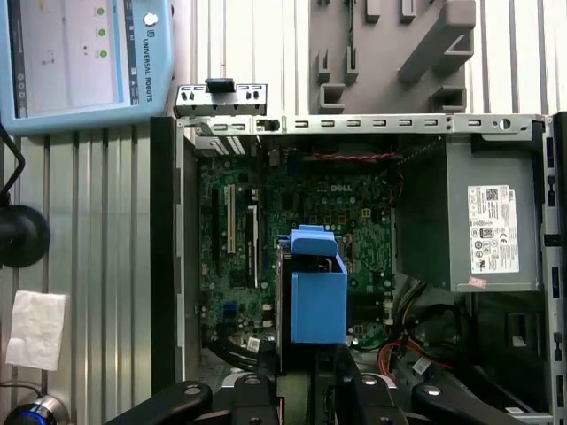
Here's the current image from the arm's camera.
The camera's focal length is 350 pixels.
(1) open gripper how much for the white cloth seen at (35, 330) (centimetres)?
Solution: Approx. 6.5 centimetres
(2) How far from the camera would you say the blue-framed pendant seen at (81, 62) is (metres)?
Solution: Approx. 0.443 metres
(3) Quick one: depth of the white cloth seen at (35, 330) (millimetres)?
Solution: Approx. 454 millimetres
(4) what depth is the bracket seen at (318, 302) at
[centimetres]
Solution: Approx. 12.6 centimetres
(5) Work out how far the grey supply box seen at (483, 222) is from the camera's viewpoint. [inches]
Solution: Approx. 12.1 inches
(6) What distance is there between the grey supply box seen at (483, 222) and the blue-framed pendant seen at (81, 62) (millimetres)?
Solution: Approx. 499 millimetres
